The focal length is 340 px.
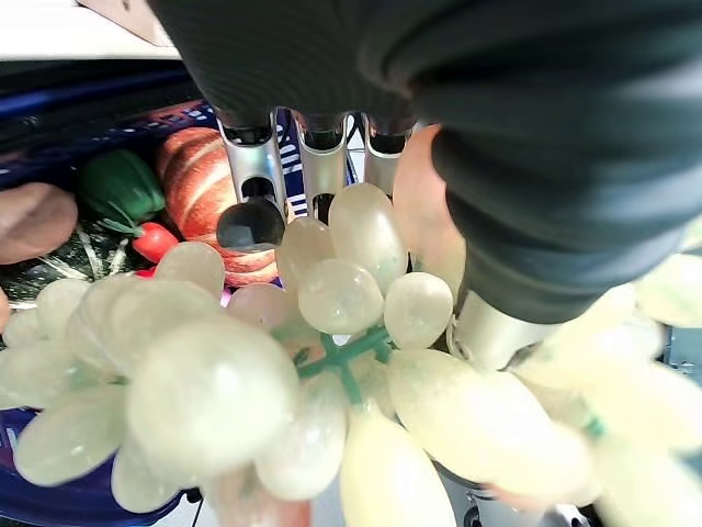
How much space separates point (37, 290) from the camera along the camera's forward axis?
0.341 metres

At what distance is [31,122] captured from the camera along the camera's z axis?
220 millimetres

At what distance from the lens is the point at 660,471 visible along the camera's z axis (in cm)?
8.1

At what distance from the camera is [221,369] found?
0.078m

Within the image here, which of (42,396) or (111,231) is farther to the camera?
(111,231)

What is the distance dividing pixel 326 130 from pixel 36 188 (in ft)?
1.072

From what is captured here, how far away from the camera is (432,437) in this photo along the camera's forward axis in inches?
3.50

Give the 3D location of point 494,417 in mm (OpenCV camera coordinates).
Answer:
(34, 32, 85)

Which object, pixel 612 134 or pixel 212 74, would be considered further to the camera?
pixel 212 74

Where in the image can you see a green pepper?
[119, 186]

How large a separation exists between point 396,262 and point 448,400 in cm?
4.1

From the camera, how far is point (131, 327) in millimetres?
89

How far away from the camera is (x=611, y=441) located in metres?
0.093

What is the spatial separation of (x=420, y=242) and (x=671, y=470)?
3.26 inches

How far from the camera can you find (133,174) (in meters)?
0.369

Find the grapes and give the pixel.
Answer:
(330, 296)

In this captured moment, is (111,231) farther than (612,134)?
Yes

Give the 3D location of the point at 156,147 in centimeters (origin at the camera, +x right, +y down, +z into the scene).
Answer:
(-23.0, -16.0, 39.8)
